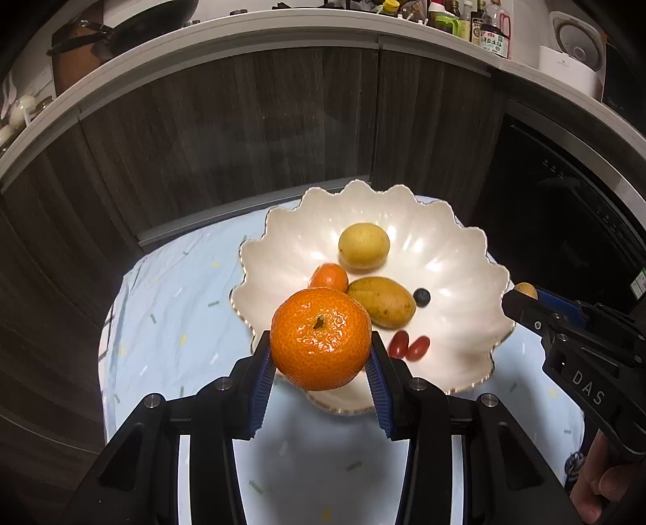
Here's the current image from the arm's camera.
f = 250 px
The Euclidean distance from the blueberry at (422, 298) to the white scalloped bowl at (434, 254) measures 7 cm.
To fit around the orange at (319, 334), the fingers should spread 4 cm.
